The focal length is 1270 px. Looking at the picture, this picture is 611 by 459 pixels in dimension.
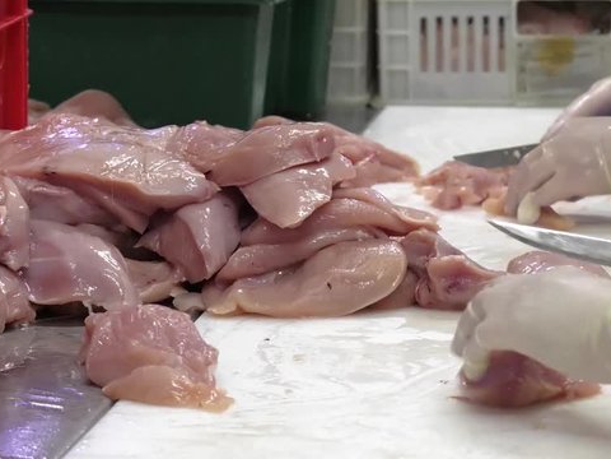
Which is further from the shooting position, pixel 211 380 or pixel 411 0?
pixel 411 0

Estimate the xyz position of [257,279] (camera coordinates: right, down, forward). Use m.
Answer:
(-0.06, 0.06, 1.48)

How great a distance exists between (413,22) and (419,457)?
178 cm

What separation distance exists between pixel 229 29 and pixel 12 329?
78 cm

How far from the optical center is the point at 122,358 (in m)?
1.22

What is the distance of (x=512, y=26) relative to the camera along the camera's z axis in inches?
106

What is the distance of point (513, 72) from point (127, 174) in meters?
1.42

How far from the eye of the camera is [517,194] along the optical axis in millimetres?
1835

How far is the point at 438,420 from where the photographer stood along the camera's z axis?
1139 mm

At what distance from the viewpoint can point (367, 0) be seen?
272 centimetres

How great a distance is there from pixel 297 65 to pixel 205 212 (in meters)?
1.06

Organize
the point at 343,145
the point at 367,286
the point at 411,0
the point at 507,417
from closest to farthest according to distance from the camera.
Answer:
the point at 507,417 < the point at 367,286 < the point at 343,145 < the point at 411,0

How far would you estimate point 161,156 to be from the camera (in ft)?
5.04

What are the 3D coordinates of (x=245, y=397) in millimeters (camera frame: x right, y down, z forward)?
(-57, 159, 1211)

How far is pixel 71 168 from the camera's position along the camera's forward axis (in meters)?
1.49

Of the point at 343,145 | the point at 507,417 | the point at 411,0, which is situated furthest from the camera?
the point at 411,0

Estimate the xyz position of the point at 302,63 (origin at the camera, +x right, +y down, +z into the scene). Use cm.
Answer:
(-1, -33, 250)

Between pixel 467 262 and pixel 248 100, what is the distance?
2.36 feet

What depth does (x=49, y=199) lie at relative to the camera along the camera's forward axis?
4.86 ft

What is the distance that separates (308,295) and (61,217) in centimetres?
31

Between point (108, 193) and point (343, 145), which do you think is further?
point (343, 145)

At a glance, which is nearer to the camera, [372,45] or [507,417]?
[507,417]

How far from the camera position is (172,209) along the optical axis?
150cm
